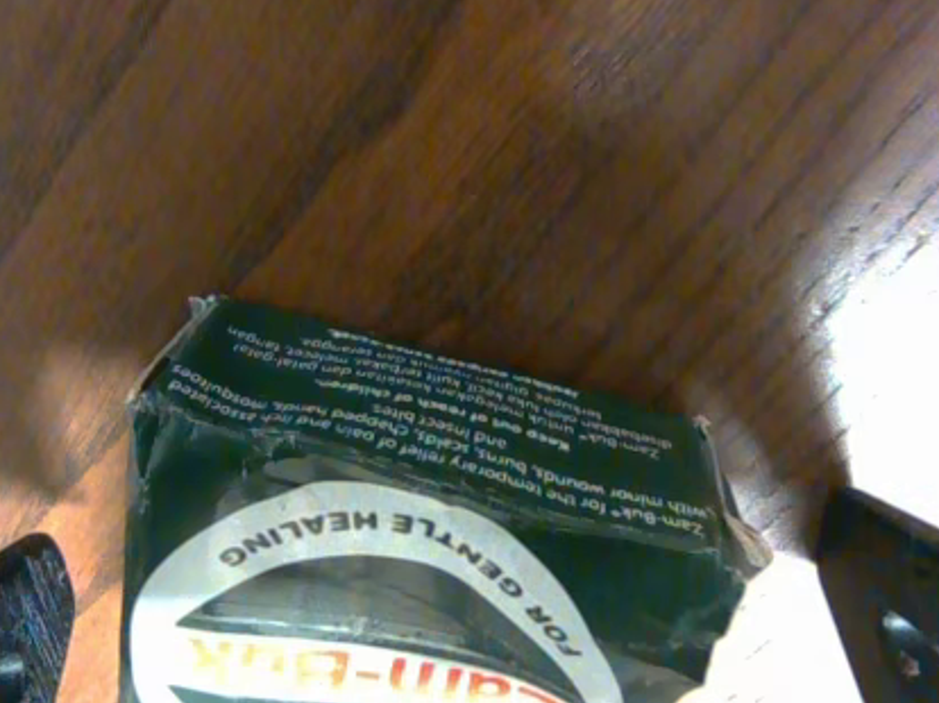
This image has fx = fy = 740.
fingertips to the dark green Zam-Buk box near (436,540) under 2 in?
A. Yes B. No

A

